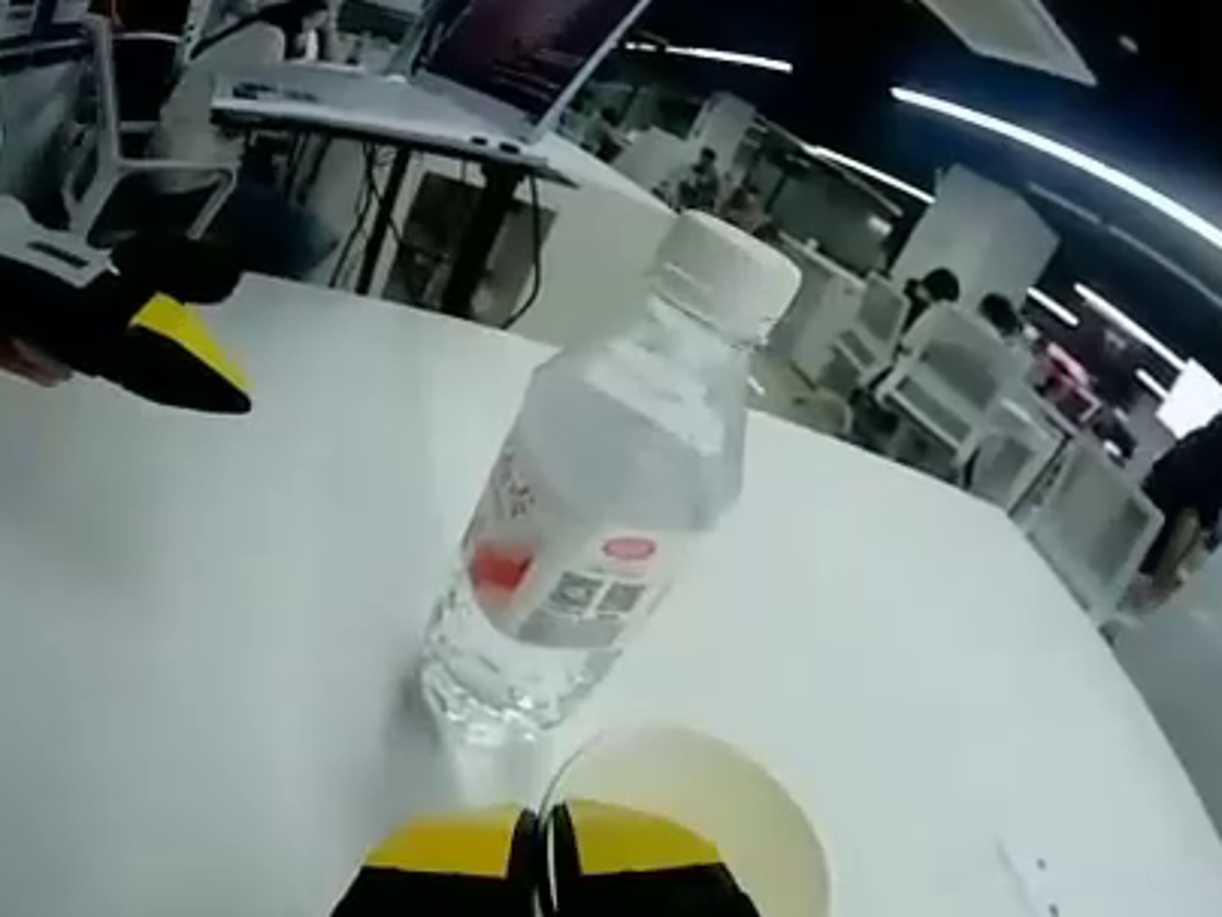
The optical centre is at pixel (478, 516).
With the camera at the origin and axes x right, y down, z forward, what are the coordinates of the laptop in inches? [1.0, -15.8, 16.2]
Output the position of the bottle relative to the camera: x, y, z in inches, axes x right, y down, z forward. [0.6, 0.1, 5.8]
